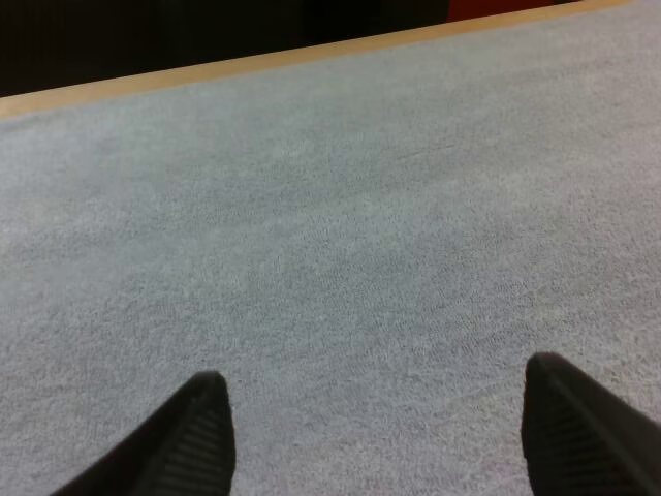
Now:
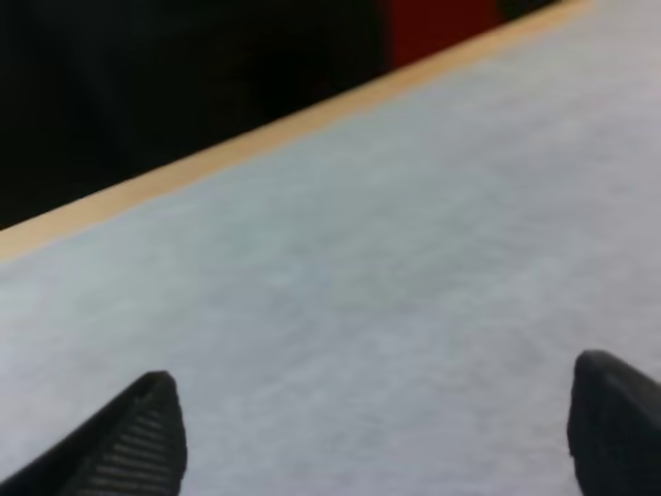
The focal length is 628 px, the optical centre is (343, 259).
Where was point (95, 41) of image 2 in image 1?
out of view
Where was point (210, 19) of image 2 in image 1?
out of view
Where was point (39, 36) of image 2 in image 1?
out of view
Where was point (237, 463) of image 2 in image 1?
[232, 256]
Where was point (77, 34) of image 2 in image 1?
out of view
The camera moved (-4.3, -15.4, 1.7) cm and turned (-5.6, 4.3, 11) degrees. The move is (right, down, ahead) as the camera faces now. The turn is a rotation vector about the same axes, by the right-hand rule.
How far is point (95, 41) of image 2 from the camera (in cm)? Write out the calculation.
Match in image 1: out of view, so can't triangulate
Estimated depth ≈ 56.4 cm
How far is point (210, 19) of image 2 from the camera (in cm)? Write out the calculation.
Match in image 1: out of view, so can't triangulate
Estimated depth ≈ 59.3 cm
